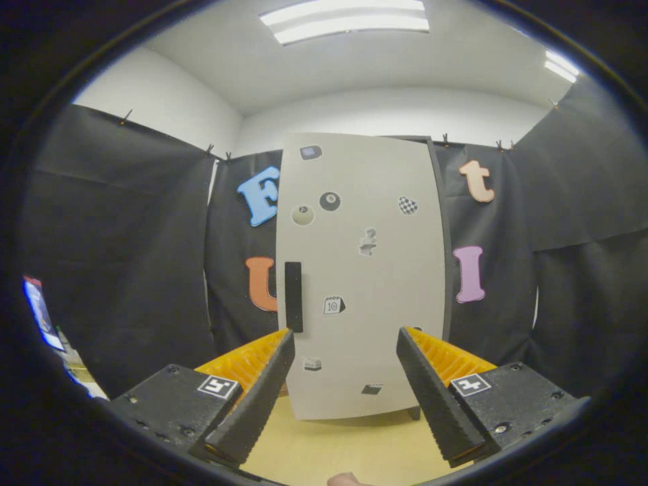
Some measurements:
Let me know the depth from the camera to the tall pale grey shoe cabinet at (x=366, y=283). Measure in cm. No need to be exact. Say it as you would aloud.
forty-five centimetres
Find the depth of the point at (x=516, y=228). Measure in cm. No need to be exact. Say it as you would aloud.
seventy-five centimetres
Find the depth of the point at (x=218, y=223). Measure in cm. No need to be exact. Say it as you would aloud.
one hundred thirty-three centimetres
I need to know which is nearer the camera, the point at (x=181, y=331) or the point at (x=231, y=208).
the point at (x=181, y=331)
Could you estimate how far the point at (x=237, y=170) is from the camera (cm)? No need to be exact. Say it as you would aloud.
one hundred forty-two centimetres
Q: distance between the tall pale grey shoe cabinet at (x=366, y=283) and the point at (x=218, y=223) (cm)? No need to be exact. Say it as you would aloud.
one hundred twenty-two centimetres
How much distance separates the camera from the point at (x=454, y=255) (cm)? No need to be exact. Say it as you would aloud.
eighty-eight centimetres
